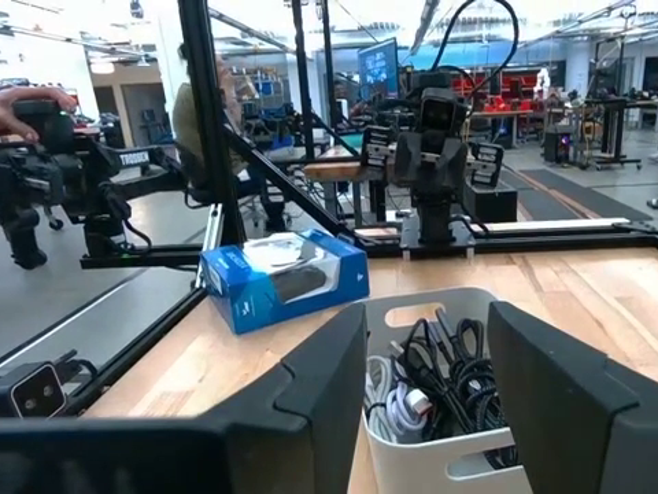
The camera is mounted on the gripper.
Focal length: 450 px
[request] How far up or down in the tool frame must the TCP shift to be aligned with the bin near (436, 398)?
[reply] Down 17.3 cm
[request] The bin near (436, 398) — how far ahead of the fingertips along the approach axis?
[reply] 18.4 cm
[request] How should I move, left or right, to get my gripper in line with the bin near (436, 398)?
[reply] Right
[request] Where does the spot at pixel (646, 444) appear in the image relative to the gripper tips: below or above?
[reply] Below
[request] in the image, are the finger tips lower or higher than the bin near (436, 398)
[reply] Higher
